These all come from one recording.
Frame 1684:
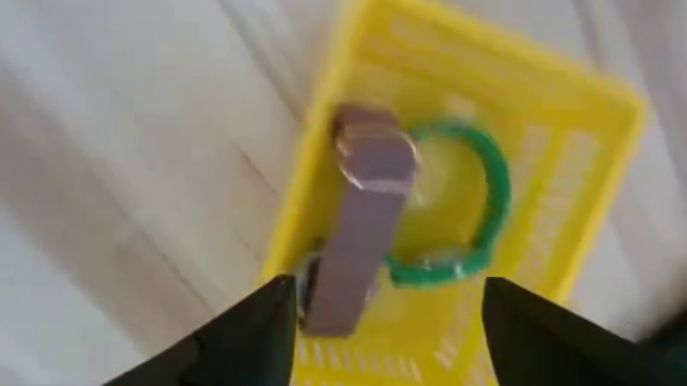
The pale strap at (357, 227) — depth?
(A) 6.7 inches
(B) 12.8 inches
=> A
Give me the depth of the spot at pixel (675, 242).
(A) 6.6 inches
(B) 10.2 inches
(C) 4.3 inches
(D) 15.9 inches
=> B
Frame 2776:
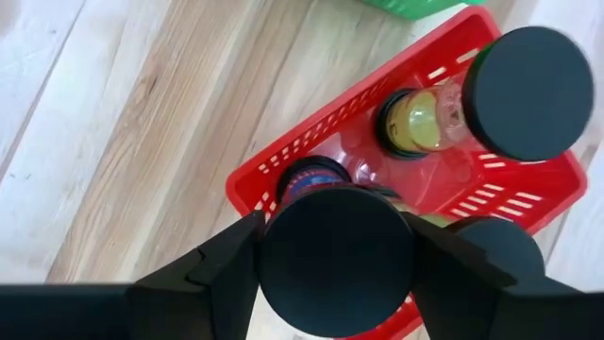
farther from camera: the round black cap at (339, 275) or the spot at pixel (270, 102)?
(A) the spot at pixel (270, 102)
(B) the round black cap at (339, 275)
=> A
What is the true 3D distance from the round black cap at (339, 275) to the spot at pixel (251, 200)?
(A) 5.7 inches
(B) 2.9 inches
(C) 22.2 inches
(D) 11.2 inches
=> B
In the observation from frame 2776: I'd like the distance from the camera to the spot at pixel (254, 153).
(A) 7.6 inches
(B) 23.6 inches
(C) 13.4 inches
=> A
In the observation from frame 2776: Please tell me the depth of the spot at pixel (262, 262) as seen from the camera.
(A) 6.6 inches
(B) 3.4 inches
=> B
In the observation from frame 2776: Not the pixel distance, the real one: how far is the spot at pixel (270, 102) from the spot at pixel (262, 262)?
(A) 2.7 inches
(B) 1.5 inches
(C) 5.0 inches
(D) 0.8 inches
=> C
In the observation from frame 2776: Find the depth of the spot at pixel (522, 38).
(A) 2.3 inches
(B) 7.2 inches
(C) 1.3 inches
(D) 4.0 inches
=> D
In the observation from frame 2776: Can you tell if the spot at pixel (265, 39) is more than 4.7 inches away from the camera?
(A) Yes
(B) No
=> A
